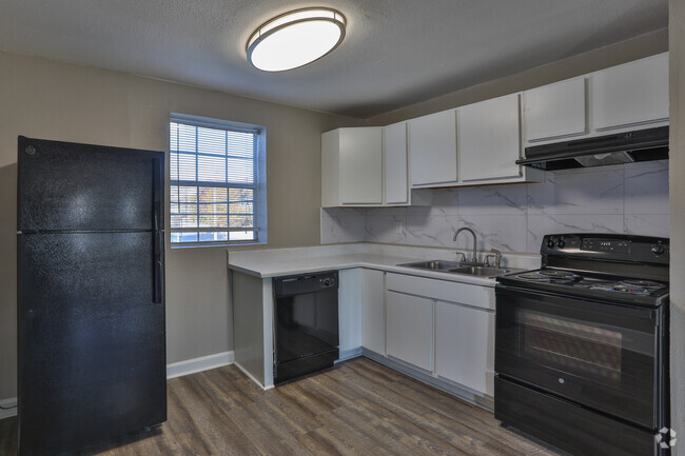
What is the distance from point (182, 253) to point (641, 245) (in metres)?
3.17

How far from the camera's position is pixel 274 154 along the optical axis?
3.54m

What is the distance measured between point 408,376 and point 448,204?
1.52m

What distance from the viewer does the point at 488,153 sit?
2.69 meters

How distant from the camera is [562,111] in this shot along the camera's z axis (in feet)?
7.54

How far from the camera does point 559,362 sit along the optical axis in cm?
200

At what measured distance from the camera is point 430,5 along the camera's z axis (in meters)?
1.95

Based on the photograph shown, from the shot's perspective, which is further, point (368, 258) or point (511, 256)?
point (368, 258)

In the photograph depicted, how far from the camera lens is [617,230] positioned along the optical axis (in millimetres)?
2357

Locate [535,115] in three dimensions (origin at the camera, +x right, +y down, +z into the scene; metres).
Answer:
(1.25, -0.73, 2.42)

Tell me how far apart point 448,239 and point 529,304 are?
1318mm

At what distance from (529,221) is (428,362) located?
1.30 metres

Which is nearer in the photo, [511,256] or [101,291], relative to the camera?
[101,291]

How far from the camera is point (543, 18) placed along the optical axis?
2084mm

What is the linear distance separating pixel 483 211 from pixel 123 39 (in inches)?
111

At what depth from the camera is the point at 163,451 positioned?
205cm

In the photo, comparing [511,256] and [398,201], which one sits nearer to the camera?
[511,256]

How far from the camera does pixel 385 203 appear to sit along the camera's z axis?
3539mm

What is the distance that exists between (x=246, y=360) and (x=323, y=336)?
670 mm

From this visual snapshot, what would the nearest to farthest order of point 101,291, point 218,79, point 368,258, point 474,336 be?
1. point 101,291
2. point 474,336
3. point 218,79
4. point 368,258

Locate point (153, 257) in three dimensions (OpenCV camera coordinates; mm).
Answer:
(-1105, 172, 2184)

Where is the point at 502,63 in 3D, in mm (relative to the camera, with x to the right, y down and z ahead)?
(1150, -1185, 2693)

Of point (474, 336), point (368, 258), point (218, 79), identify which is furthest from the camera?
point (368, 258)
